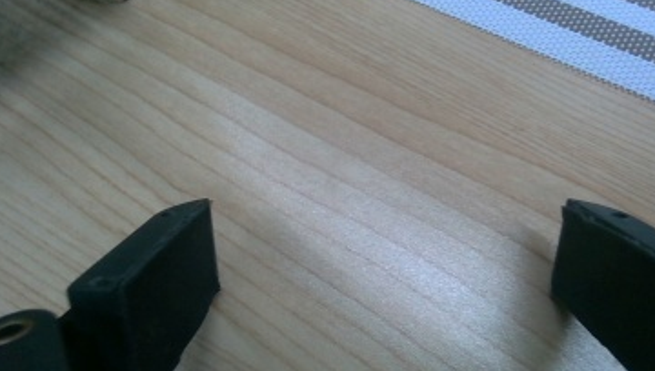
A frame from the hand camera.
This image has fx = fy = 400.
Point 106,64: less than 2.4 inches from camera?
No
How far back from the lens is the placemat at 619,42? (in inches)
4.9 inches
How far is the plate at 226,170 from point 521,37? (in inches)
Not found
